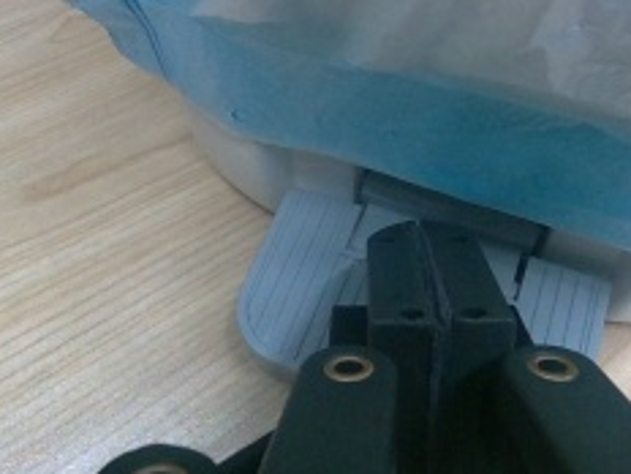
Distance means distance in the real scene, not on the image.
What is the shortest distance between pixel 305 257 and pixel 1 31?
14.3cm

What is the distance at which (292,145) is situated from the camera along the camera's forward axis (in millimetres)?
107

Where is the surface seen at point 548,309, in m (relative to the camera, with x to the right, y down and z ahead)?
(0.038, 0.012, 0.094)

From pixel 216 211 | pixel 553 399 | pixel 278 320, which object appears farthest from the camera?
pixel 216 211

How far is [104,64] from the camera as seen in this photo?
179 mm

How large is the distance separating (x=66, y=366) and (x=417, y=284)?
0.254 feet

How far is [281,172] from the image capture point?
109mm

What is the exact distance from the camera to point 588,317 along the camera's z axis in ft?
0.306

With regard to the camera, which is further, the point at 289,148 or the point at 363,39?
the point at 289,148

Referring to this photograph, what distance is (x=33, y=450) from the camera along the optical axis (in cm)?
11.2

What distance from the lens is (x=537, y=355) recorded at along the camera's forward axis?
7.2 centimetres

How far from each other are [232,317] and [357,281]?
38 mm

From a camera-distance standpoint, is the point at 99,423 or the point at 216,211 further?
the point at 216,211

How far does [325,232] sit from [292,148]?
0.017m

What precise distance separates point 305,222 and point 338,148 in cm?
1.4

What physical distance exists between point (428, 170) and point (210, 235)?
6.0 cm

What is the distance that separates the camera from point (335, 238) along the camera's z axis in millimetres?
104

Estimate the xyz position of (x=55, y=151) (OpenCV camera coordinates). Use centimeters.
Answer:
(-6.6, -2.2, 15.8)

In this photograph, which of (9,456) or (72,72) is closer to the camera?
(9,456)

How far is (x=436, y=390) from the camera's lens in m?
0.076

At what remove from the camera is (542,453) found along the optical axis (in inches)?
2.29

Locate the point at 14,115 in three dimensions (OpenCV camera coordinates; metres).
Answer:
(-0.081, -0.033, 0.167)

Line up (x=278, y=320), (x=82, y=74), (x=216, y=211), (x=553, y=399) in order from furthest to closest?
(x=82, y=74)
(x=216, y=211)
(x=278, y=320)
(x=553, y=399)
